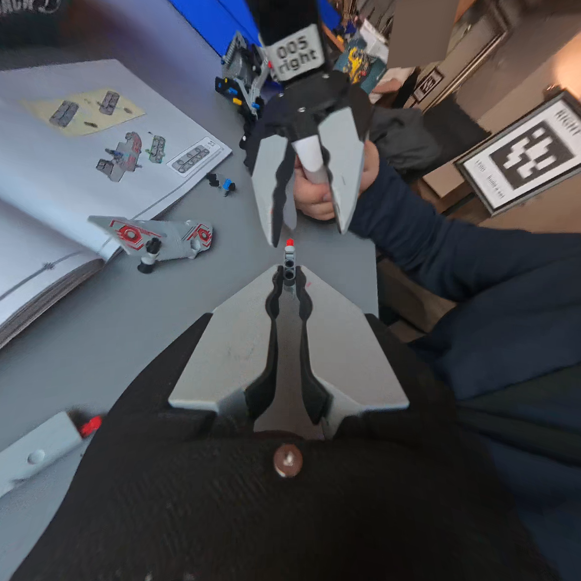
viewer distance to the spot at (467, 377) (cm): 27.1
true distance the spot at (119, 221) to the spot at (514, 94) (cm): 592.8
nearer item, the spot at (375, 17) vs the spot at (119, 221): spot at (119, 221)
